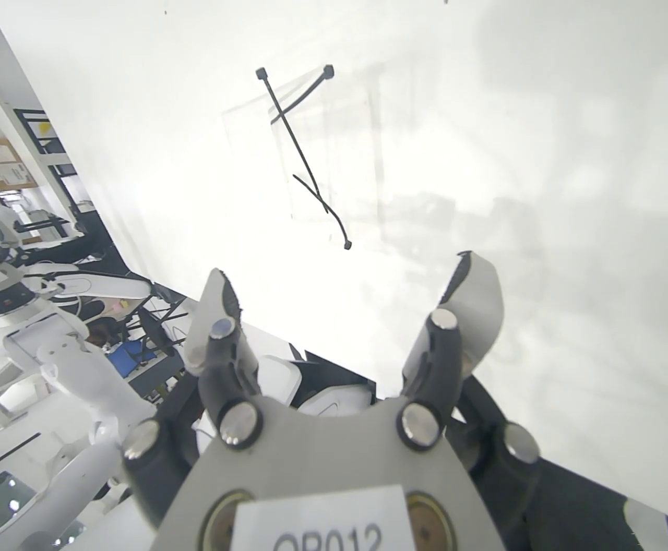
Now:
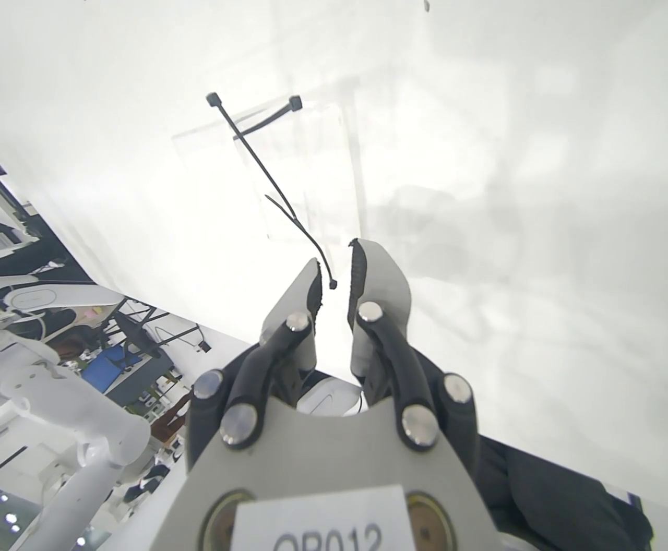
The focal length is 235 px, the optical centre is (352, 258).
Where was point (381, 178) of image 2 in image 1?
[400, 155]
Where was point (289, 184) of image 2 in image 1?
[315, 165]
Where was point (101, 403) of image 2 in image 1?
[118, 383]
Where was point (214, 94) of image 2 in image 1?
[262, 68]
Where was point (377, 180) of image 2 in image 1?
[395, 157]
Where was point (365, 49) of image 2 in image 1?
[392, 38]
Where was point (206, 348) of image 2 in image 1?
hidden
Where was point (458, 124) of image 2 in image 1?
[472, 100]
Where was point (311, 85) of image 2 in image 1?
[343, 72]
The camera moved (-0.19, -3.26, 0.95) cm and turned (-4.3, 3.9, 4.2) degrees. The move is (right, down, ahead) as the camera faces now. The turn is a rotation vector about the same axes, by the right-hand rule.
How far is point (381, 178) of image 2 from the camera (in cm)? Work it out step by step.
In image 1: (400, 155)
Lens distortion: small
Corrected for the turn = (400, 155) rotated by (4.3, -3.9, -4.2) degrees = (377, 132)
Parallax in y = 132 - 178 = -46 px
Pixels from centre = 132 - 258 = -126 px
Depth = (focal length * move down - pixels from centre * move ahead) / parallax = (235 * (-3.26) - (-126) * 0.95) / (-46) = (-766.1 - (-119.7)) / (-46) = -646.4 / (-46) = 14.1 cm
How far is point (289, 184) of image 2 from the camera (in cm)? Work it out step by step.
In image 1: (315, 165)
Lens distortion: small
Corrected for the turn = (315, 165) rotated by (4.3, -3.9, -4.2) degrees = (289, 146)
Parallax in y = 146 - 184 = -38 px
Pixels from centre = 146 - 258 = -112 px
Depth = (focal length * move down - pixels from centre * move ahead) / parallax = (235 * (-3.26) - (-112) * 0.95) / (-38) = (-766.1 - (-106.4)) / (-38) = -659.7 / (-38) = 17.4 cm
